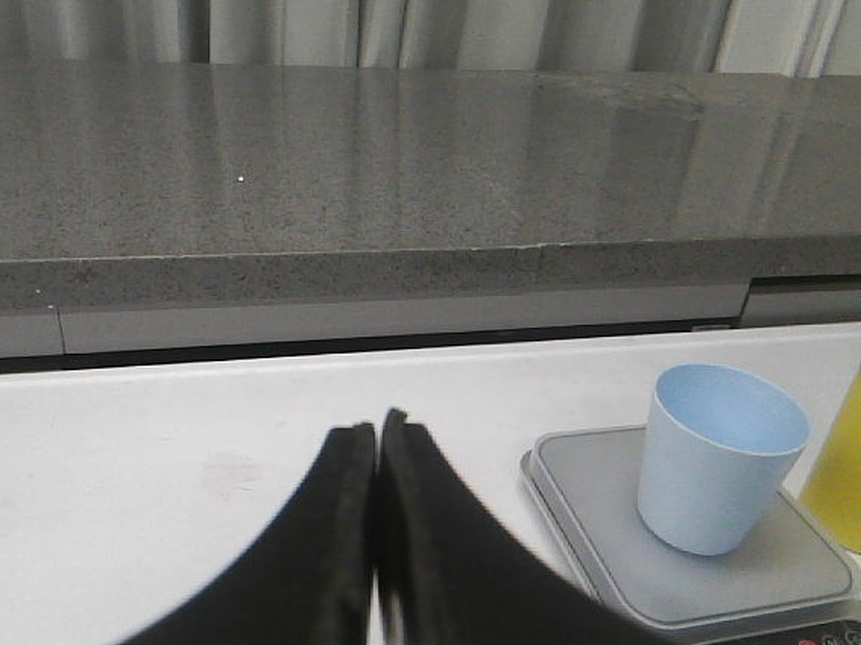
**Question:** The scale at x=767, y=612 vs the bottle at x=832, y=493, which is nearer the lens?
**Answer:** the scale

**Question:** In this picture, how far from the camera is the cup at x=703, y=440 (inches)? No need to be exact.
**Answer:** 14 inches

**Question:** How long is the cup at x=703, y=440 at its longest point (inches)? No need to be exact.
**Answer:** 4 inches

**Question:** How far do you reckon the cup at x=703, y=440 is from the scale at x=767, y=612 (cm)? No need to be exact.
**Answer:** 10 centimeters

